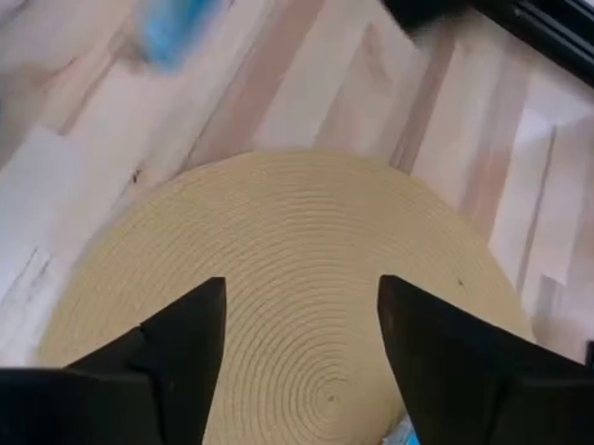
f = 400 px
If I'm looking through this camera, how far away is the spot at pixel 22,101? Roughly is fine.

10 in

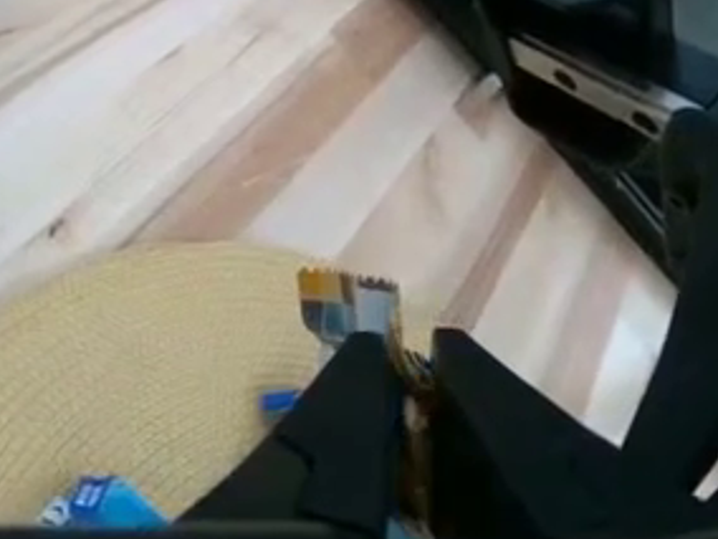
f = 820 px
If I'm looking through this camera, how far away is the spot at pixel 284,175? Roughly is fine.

17 in

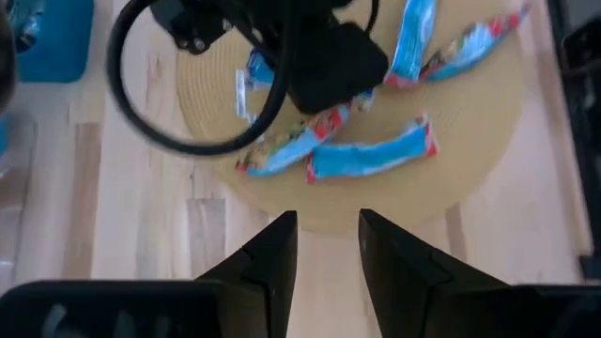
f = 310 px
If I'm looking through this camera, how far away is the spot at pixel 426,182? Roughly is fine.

12 in

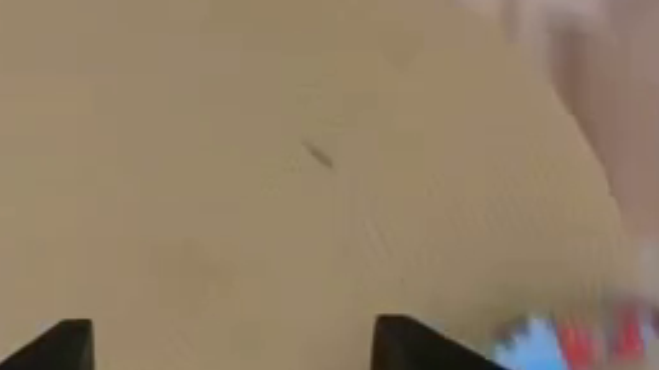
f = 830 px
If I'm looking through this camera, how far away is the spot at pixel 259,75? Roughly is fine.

14 in

